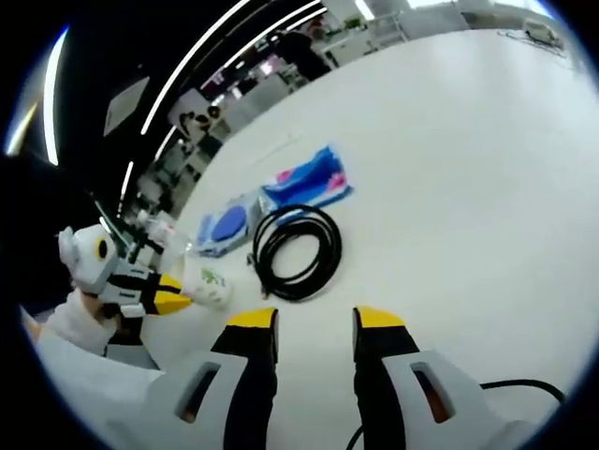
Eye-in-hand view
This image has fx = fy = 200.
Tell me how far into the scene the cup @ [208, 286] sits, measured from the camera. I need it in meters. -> 0.225 m
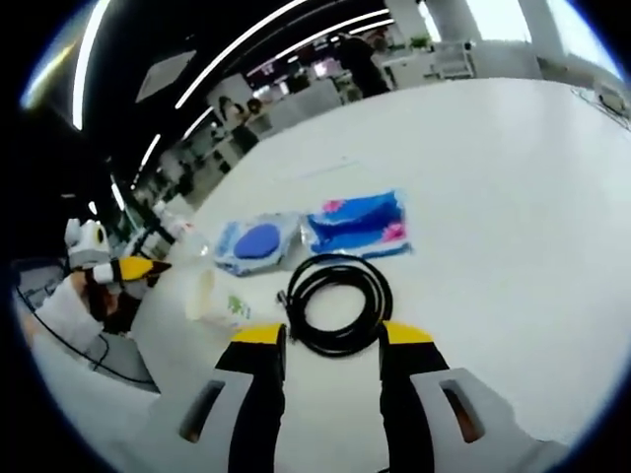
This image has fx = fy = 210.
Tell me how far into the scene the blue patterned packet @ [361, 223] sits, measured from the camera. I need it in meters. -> 0.262 m
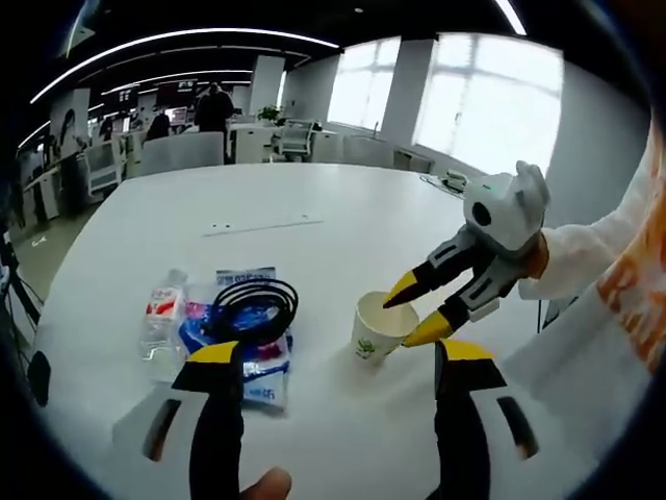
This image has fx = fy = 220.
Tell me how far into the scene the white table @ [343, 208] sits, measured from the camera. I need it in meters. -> 0.643 m
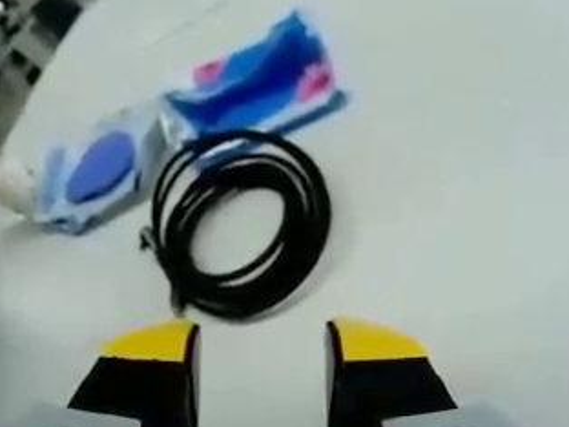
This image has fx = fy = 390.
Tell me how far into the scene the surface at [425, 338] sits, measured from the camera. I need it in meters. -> 0.151 m
